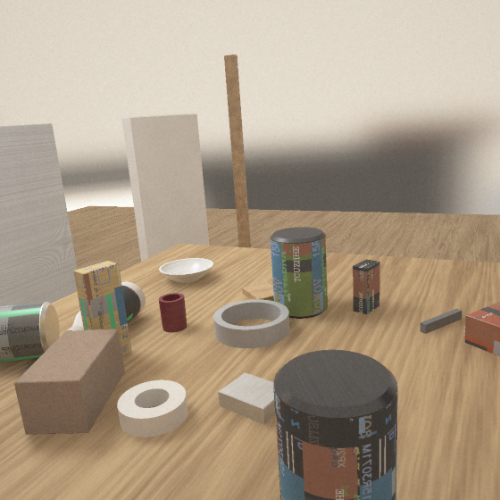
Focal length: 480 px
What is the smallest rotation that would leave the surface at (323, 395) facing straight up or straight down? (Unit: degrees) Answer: Roughly 0°
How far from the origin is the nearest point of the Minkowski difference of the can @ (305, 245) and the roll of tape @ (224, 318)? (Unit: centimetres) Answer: Roughly 0.7 centimetres
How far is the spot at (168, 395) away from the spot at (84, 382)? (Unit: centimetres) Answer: Roughly 7.8 centimetres
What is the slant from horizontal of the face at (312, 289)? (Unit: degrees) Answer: Roughly 90°
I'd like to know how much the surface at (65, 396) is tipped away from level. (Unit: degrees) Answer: Roughly 90°
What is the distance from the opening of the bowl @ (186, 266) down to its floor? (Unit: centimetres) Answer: Roughly 2.4 centimetres
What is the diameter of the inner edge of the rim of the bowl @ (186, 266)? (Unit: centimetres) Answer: Roughly 8.7 centimetres
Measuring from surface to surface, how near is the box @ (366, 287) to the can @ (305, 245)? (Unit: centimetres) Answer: Roughly 3.5 centimetres
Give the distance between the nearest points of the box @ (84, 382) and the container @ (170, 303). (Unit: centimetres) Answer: Roughly 10.4 centimetres
